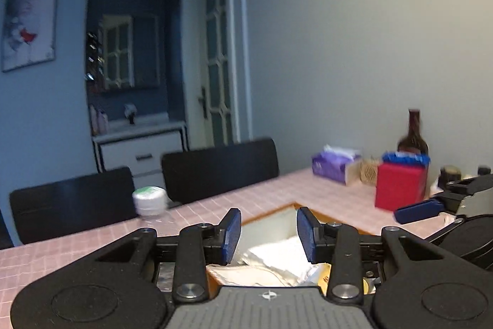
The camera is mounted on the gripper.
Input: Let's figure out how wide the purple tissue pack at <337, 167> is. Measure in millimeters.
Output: 87 millimeters
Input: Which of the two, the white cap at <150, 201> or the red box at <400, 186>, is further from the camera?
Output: the red box
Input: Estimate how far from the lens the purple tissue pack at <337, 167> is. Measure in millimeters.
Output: 838 millimeters
